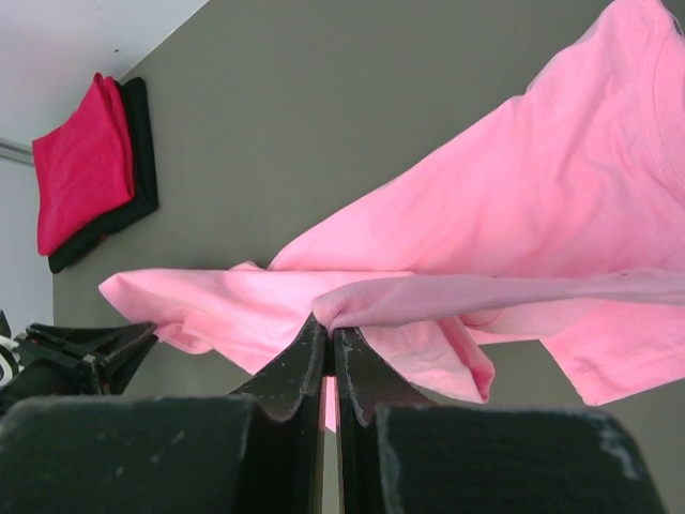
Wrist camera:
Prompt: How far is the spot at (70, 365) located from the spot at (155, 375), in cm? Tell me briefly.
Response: Between the spot at (70, 365) and the spot at (155, 375), the distance is 16cm.

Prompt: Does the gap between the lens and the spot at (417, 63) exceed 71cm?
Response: Nope

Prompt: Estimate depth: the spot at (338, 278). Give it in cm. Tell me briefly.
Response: The spot at (338, 278) appears at a camera distance of 41cm.

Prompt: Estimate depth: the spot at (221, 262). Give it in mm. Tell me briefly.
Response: The depth of the spot at (221, 262) is 520mm.

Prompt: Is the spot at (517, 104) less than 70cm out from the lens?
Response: Yep

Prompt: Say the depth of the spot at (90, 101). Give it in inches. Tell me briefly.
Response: The camera is separated from the spot at (90, 101) by 25in.

